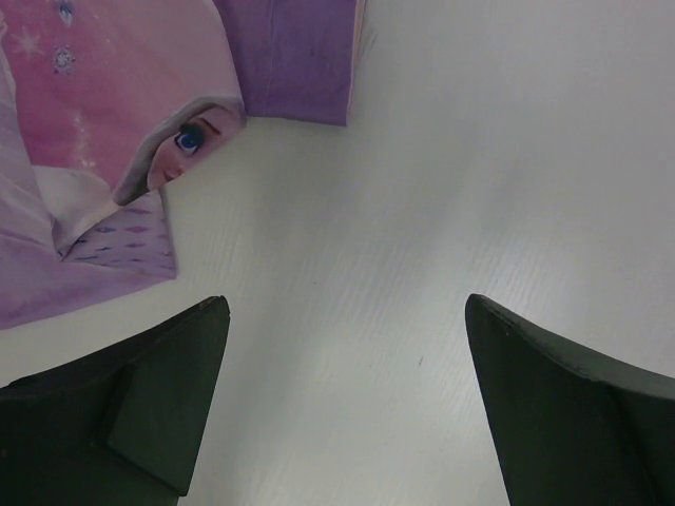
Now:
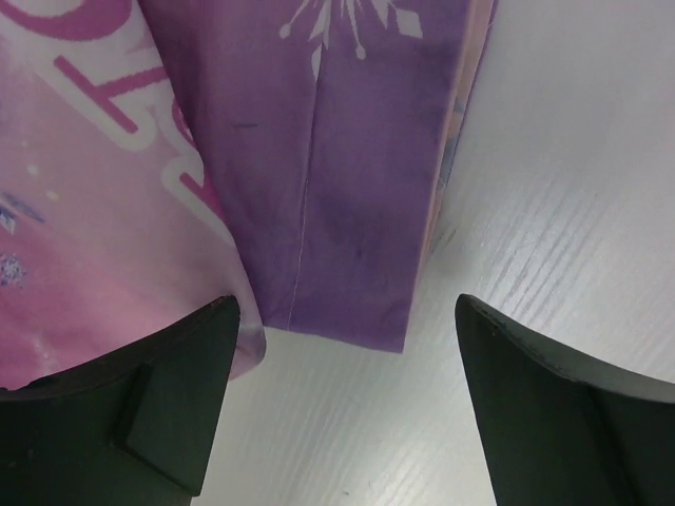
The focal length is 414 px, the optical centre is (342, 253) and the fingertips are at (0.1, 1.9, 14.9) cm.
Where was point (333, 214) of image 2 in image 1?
[293, 26]
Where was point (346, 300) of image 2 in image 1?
[304, 88]
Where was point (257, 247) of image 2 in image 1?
[242, 54]
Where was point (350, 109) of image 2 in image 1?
out of view
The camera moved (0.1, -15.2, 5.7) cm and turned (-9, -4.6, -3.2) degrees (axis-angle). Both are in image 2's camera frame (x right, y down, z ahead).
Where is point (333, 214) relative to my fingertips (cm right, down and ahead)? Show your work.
In image 1: (293, 26)
Lens distortion: small
With the camera's turn undone = (293, 26) rotated by (9, 4.6, 3.2) degrees = (339, -68)
Disparity in y = -68 - 214 = -282 px
Pixels from centre = -68 - 253 = -321 px
Depth = (focal length × move down - pixels from centre × move ahead) / disparity = (414 × (-15.2) - (-321) × 5.7) / (-282) = (-6292.8 - (-1829.7)) / (-282) = -4463.1 / (-282) = 15.8 cm
Right of the camera = (x - centre x) × depth / focal length = (333 - 342) × 15.8 / 414 = -0.3 cm
Down from the camera = (y - centre y) × depth / focal length = (214 - 253) × 15.8 / 414 = -1.5 cm
From the fingertips = (right, down, depth) - fingertips = (-0.3, -1.5, 15.8) - (0.1, 1.9, 14.9) = (-0.4, -3.4, 0.9) cm
If I closed now, would that point be between the fingertips? no
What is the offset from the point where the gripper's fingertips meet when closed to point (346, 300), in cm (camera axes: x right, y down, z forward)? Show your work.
In image 1: (304, 88)
Lens distortion: small
With the camera's turn undone = (304, 88) rotated by (9, 4.6, 3.2) degrees = (348, 7)
Disparity in y = 7 - 300 = -293 px
Pixels from centre = 7 - 253 = -246 px
Depth = (focal length × move down - pixels from centre × move ahead) / disparity = (414 × (-15.2) - (-246) × 5.7) / (-293) = (-6292.8 - (-1402.2)) / (-293) = -4890.6 / (-293) = 16.7 cm
Right of the camera = (x - centre x) × depth / focal length = (346 - 342) × 16.7 / 414 = 0.2 cm
Down from the camera = (y - centre y) × depth / focal length = (300 - 253) × 16.7 / 414 = 1.9 cm
From the fingertips = (right, down, depth) - fingertips = (0.2, 1.9, 16.7) - (0.1, 1.9, 14.9) = (0.1, 0.0, 1.8) cm
If I closed now, would that point be between the fingertips? maybe
